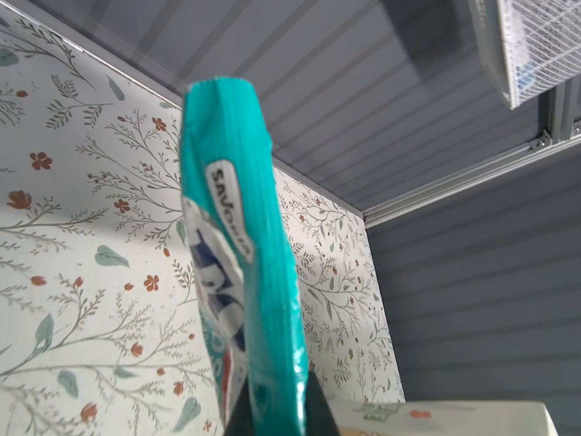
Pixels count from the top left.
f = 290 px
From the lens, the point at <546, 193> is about 65.5 centimetres away.
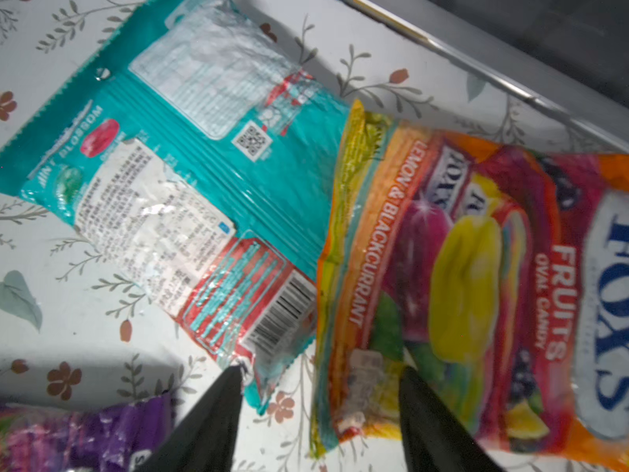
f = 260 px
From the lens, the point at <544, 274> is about 10.7 centimetres away.
